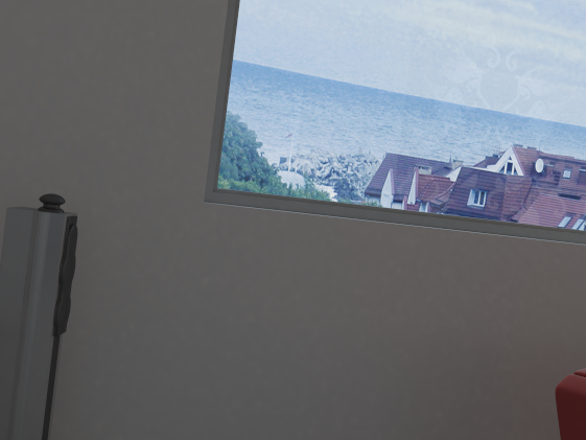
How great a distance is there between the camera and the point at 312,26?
14.7ft

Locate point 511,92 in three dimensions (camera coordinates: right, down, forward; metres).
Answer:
(1.13, -0.66, 4.72)

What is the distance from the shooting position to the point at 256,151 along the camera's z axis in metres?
4.46

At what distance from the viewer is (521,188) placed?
478cm

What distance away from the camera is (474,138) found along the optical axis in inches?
185

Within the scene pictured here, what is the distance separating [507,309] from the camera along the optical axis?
467 cm

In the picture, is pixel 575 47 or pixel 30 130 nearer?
pixel 30 130

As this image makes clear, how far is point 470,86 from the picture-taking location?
4.68m

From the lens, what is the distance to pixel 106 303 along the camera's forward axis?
424cm

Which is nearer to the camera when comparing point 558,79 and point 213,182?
point 213,182

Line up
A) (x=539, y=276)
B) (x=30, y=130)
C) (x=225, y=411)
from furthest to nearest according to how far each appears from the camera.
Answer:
1. (x=539, y=276)
2. (x=225, y=411)
3. (x=30, y=130)

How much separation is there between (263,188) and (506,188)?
1277 mm

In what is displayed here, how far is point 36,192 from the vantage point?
4138mm

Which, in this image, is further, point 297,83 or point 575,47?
point 575,47

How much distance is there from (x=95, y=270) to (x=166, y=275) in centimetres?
31

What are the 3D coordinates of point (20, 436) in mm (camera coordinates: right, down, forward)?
(-1070, 850, 3757)

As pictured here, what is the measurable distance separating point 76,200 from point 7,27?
2.62 feet

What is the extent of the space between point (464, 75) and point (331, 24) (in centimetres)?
74

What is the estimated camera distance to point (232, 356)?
14.4 ft

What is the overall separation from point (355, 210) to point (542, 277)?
1.04m

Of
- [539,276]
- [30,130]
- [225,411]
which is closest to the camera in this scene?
[30,130]

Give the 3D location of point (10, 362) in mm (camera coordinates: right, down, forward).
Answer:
(-1108, 558, 3751)

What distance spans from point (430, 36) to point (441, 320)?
4.68 feet
